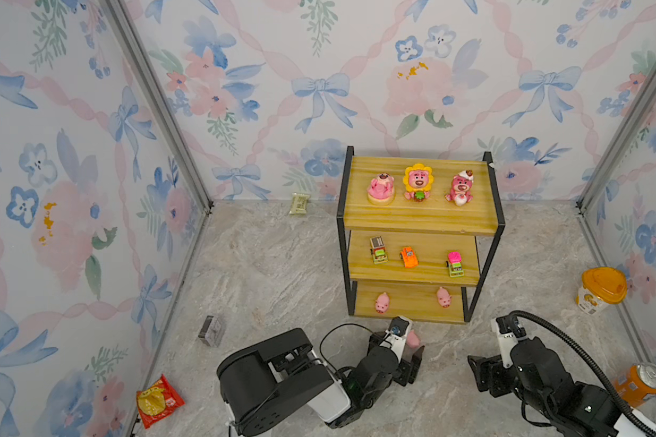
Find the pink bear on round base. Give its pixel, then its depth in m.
(382, 190), 0.728 m
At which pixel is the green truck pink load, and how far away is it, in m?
(455, 263), 0.837 m
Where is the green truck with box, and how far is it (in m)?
(377, 245), 0.855 m
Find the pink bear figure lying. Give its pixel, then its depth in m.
(460, 188), 0.716 m
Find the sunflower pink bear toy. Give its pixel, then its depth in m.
(418, 179), 0.722 m
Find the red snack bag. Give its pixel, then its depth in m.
(160, 400), 0.822 m
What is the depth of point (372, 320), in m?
0.981
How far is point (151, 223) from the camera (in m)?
0.981
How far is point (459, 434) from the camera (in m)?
0.818
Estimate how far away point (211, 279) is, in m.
1.058
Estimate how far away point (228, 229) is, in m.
1.167
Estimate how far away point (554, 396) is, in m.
0.601
